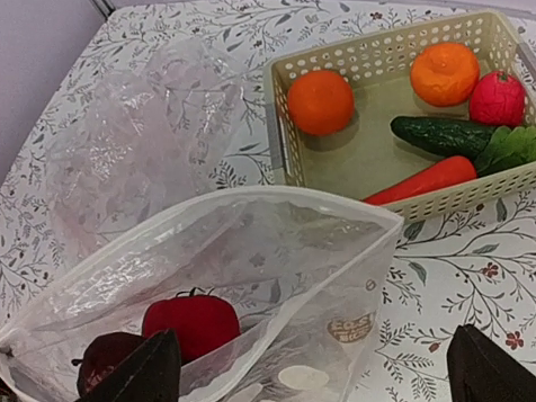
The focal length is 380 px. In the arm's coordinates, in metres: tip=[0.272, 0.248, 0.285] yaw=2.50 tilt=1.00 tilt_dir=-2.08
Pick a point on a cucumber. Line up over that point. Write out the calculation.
Cucumber: pixel (440, 136)
Where the gripper would land: (377, 358)
Gap right in the image ≈ 0.088 m
Gap up in the image ≈ 0.211 m
Image right, in the arm's axes = (cos(yaw), sin(yaw)) = (cos(2.50), sin(2.50)) = (-0.801, 0.598)
Image up, in the arm's axes = (-sin(yaw), cos(yaw)) = (-0.598, -0.801)
Move = gap right × image right + gap up × image up = 0.088 × (-0.801, 0.598) + 0.211 × (-0.598, -0.801) = (-0.197, -0.116) m
Target = tip + move = (0.272, 0.248) + (-0.197, -0.116) = (0.075, 0.132) m
Distance to move = √((-0.197)² + (-0.116)²) = 0.229 m
Lined up already (within 0.02 m)? 0.229 ≥ 0.02, so no
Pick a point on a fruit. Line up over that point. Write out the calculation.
Fruit: pixel (321, 100)
Where the gripper would land: (377, 358)
Gap right in the image ≈ -0.032 m
Gap up in the image ≈ 0.256 m
Image right, in the arm's axes = (cos(yaw), sin(yaw)) = (cos(2.50), sin(2.50)) = (-0.801, 0.598)
Image up, in the arm's axes = (-sin(yaw), cos(yaw)) = (-0.598, -0.801)
Move = gap right × image right + gap up × image up = -0.032 × (-0.801, 0.598) + 0.256 × (-0.598, -0.801) = (-0.127, -0.224) m
Target = tip + move = (0.272, 0.248) + (-0.127, -0.224) = (0.145, 0.024) m
Distance to move = √((-0.127)² + (-0.224)²) = 0.257 m
Lined up already (within 0.02 m)? 0.257 ≥ 0.02, so no
